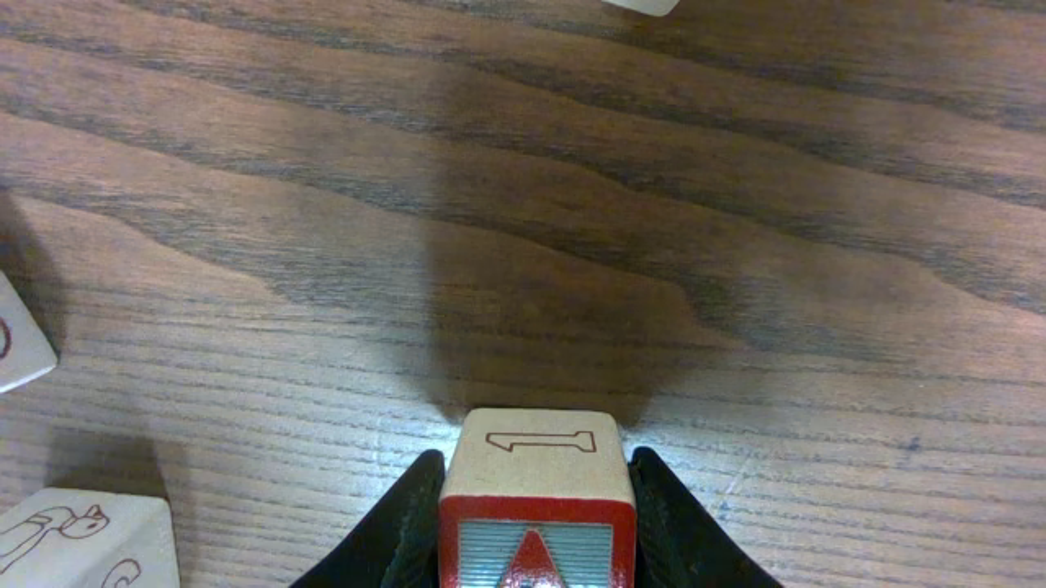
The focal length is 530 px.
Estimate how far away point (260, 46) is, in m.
0.091
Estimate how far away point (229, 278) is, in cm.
10.3
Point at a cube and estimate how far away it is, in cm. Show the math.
Location: (535, 497)
Edge pixels: (440, 498), (633, 498)
Span in pixels = 633 - 440 = 193 px
True span ~ 2.8 cm
Distance from the camera = focal length * true span / span in pixels = 530 * 2.8 / 193 = 7.7 cm
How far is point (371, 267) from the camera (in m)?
0.100
